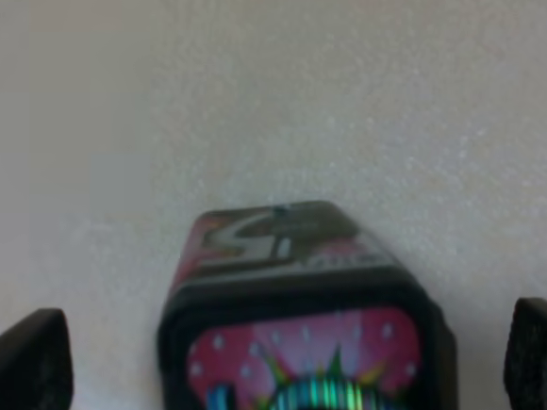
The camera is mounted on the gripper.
how far apart the surface at (147, 398) and the black carton at (289, 254)
I need it in millimetres. Roughly is fine. 87 millimetres
From this vantage point, how far off is the black carton at (289, 254)? I need it in millimetres. Roughly is fine. 102 millimetres
Please tell me the depth of the surface at (302, 197) as seen from the camera. I need it in millimetres. Roughly is fine. 161 millimetres
does the camera sit more than 40 millimetres from the surface at (7, 364)
Reply YES or NO. YES
